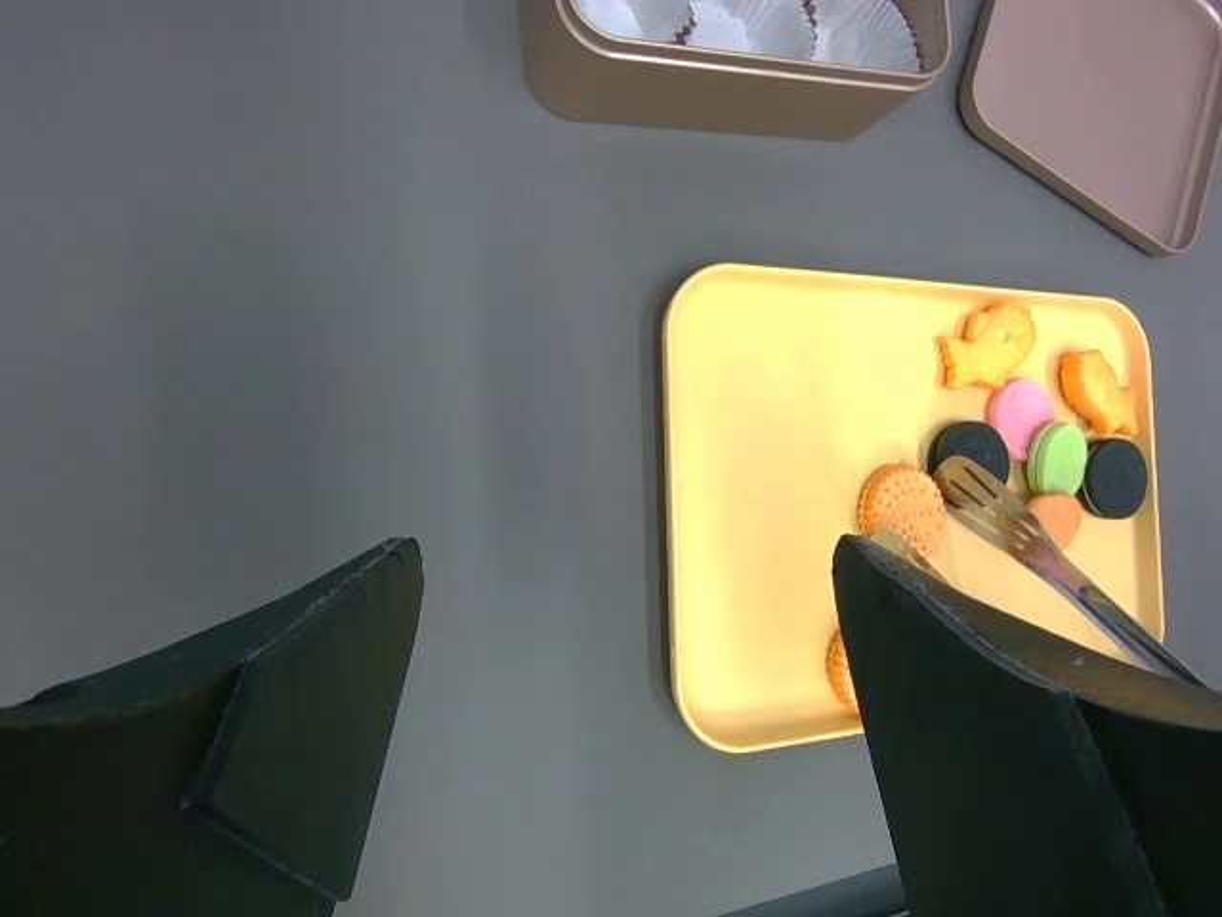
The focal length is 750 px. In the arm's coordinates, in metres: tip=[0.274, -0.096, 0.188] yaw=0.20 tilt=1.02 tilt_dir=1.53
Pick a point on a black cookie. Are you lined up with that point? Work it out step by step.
Black cookie: pixel (1117, 476)
Going straight down, the gripper lands at: (486, 546)
Error right in the image ~ 0.349 m
Error up in the image ~ 0.035 m
Image right, in the arm's axes = (cos(yaw), sin(yaw)) = (cos(0.20), sin(0.20)) = (0.980, 0.199)
Image up, in the arm's axes = (-sin(yaw), cos(yaw)) = (-0.199, 0.980)
Move = error right * image right + error up * image up = 0.349 * (0.980, 0.199) + 0.035 * (-0.199, 0.980) = (0.335, 0.104) m
Goal = tip + move = (0.274, -0.096) + (0.335, 0.104) = (0.609, 0.008) m
Length of the move = sqrt(0.335**2 + 0.104**2) = 0.351 m
Lined up (within 0.02 m)? 0.351 >= 0.02, so no
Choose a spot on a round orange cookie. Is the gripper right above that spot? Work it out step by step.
Round orange cookie: pixel (902, 497)
Going straight down, the gripper lands at: (486, 546)
Error right in the image ~ 0.201 m
Error up in the image ~ 0.021 m
Image right, in the arm's axes = (cos(yaw), sin(yaw)) = (cos(0.20), sin(0.20)) = (0.980, 0.199)
Image up, in the arm's axes = (-sin(yaw), cos(yaw)) = (-0.199, 0.980)
Move = error right * image right + error up * image up = 0.201 * (0.980, 0.199) + 0.021 * (-0.199, 0.980) = (0.193, 0.061) m
Goal = tip + move = (0.274, -0.096) + (0.193, 0.061) = (0.467, -0.035) m
Length of the move = sqrt(0.193**2 + 0.061**2) = 0.202 m
Lined up (within 0.02 m)? 0.202 >= 0.02, so no
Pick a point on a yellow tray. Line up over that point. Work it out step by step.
Yellow tray: pixel (804, 373)
Going straight down, the gripper lands at: (486, 546)
Error right in the image ~ 0.152 m
Error up in the image ~ 0.082 m
Image right, in the arm's axes = (cos(yaw), sin(yaw)) = (cos(0.20), sin(0.20)) = (0.980, 0.199)
Image up, in the arm's axes = (-sin(yaw), cos(yaw)) = (-0.199, 0.980)
Move = error right * image right + error up * image up = 0.152 * (0.980, 0.199) + 0.082 * (-0.199, 0.980) = (0.133, 0.111) m
Goal = tip + move = (0.274, -0.096) + (0.133, 0.111) = (0.407, 0.015) m
Length of the move = sqrt(0.133**2 + 0.111**2) = 0.173 m
Already lined up (within 0.02 m)? 0.173 >= 0.02, so no
